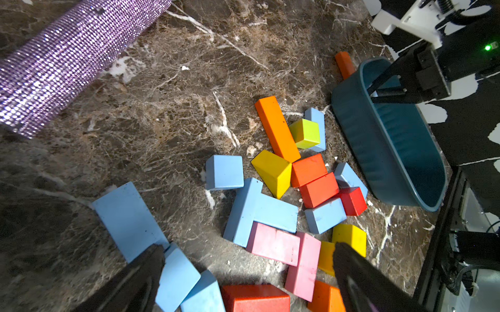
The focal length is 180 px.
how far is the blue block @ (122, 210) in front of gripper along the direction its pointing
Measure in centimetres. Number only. 4
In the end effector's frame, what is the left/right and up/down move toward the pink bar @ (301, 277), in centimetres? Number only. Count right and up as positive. [6, -11]
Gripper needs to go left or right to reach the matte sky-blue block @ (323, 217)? right
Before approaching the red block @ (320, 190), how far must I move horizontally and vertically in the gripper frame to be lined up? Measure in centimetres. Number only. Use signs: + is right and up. [10, -6]
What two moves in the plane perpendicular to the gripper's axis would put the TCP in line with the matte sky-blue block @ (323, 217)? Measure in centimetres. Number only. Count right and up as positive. [10, -9]
